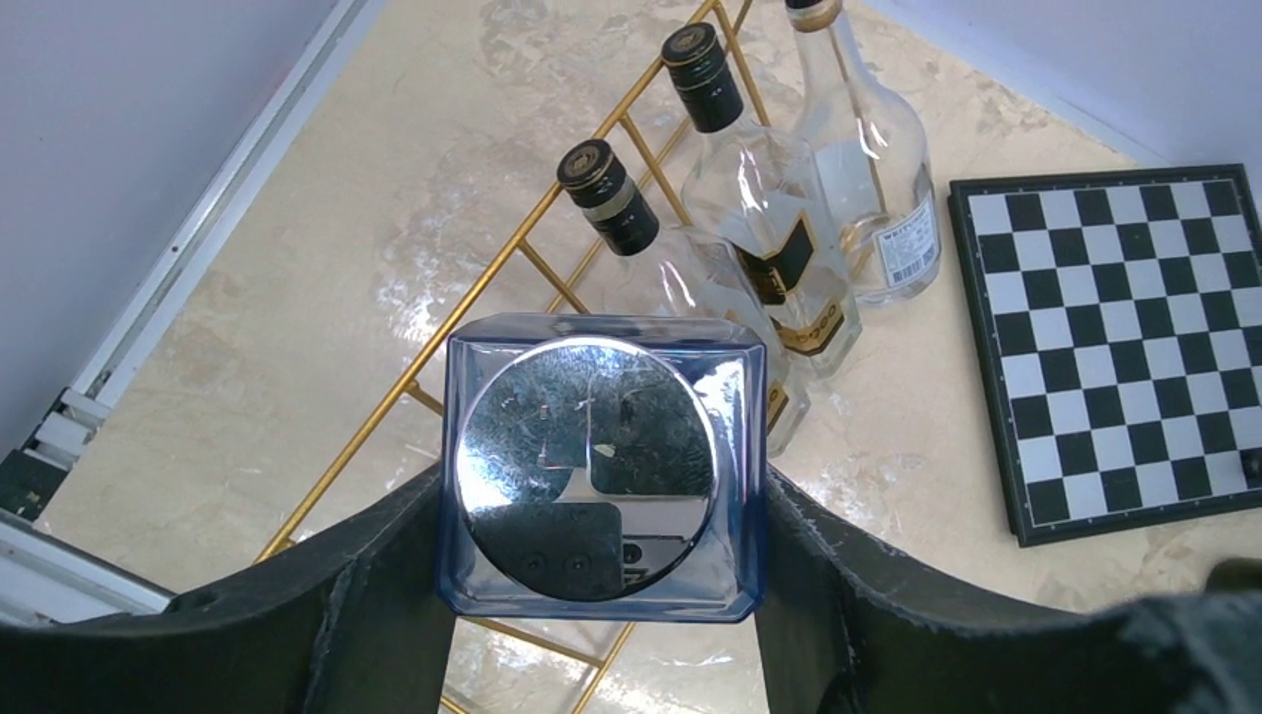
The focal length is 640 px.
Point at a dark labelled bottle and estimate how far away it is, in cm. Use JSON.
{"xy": [755, 201], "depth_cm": 36.3}
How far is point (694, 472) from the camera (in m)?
0.109
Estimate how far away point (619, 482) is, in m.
0.109
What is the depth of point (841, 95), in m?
0.390
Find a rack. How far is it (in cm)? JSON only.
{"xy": [619, 119], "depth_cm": 32.3}
